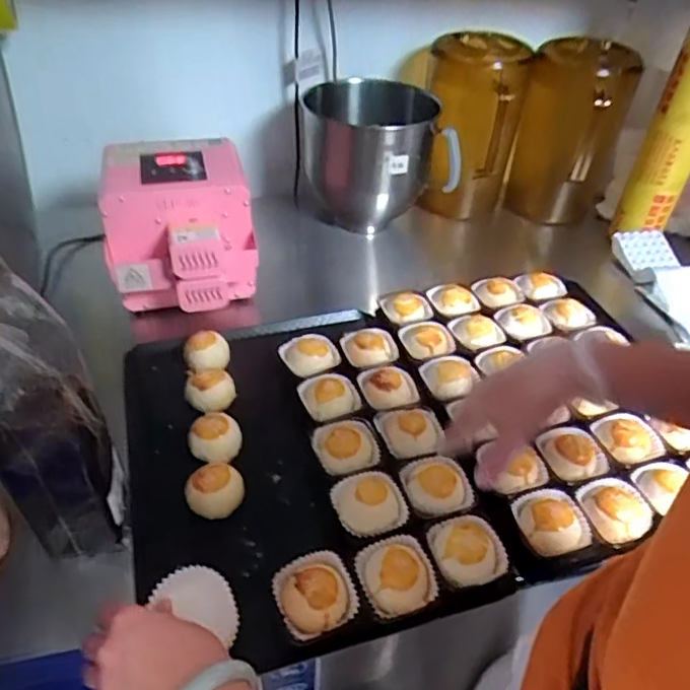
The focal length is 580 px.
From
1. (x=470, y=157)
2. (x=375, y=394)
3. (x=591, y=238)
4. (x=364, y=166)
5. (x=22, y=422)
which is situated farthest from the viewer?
(x=591, y=238)

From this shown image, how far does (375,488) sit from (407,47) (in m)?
0.96

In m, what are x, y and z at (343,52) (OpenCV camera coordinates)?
(-0.003, -0.507, 1.001)

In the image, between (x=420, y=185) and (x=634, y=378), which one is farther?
(x=420, y=185)

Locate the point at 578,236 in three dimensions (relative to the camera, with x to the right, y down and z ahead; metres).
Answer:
(0.484, -0.224, 1.196)

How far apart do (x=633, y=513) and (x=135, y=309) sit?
72.0 cm

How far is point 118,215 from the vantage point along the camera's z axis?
76.8cm

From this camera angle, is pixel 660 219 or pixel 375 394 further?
pixel 660 219

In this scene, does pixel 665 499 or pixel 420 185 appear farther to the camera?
pixel 420 185

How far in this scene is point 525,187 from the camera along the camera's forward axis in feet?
4.00

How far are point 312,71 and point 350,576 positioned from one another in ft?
2.88

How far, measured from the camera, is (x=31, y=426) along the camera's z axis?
0.43 meters

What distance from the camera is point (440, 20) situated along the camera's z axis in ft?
3.93

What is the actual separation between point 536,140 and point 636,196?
235 mm

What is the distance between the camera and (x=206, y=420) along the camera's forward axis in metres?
0.65

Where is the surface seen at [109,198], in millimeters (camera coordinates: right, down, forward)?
(-309, -192, 756)

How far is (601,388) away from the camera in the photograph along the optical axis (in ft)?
1.39

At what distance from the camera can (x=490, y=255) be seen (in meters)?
1.26

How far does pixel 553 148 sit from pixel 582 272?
0.27 m

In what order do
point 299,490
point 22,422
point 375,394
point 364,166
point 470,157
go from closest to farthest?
point 22,422, point 299,490, point 375,394, point 364,166, point 470,157

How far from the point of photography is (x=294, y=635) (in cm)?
49.8

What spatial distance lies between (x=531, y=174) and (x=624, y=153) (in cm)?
19.8

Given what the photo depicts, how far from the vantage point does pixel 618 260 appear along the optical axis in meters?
1.07
